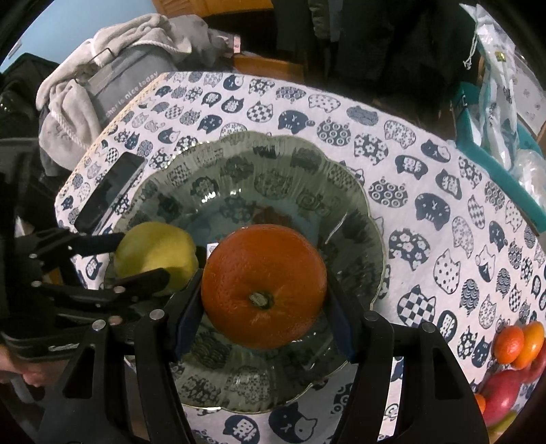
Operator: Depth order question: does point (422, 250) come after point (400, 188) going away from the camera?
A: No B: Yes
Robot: A
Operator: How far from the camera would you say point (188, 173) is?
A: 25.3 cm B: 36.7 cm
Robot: A
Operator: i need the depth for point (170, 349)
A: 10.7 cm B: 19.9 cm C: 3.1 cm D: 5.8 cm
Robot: D
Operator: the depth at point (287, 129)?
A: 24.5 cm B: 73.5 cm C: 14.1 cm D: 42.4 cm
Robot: A
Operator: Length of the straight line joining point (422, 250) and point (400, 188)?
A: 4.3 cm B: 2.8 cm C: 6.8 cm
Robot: C
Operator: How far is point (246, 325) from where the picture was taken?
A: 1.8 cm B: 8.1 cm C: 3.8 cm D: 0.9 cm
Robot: B
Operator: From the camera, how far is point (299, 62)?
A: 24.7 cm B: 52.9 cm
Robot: B
